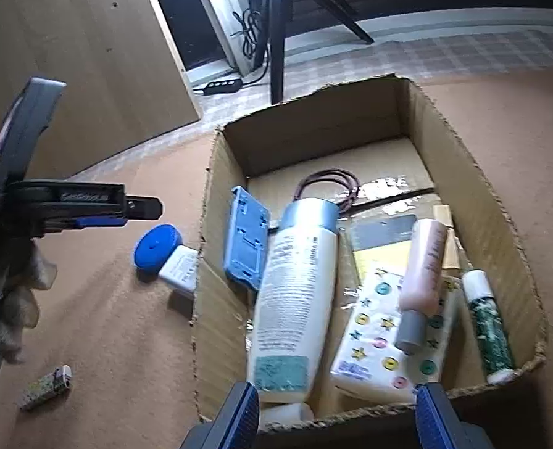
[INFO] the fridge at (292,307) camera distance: Not in the image
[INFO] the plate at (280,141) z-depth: No plate in this image
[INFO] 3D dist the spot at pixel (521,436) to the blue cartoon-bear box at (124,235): Not visible
[INFO] cardboard box (x, y): (205,259)
[INFO] measured depth of the spot at pixel (94,83): 482 millimeters
[INFO] the spot at pixel (518,18) depth estimate: 452 millimeters
